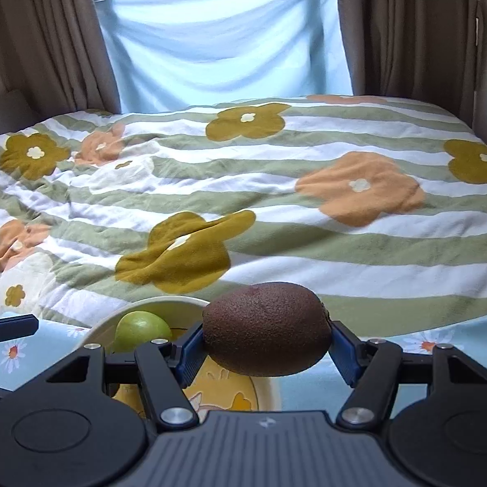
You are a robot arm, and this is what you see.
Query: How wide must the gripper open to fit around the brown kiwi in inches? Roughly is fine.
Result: 2 inches
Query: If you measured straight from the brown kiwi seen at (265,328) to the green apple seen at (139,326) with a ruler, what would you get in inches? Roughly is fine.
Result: 6 inches
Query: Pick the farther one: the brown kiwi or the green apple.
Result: the green apple
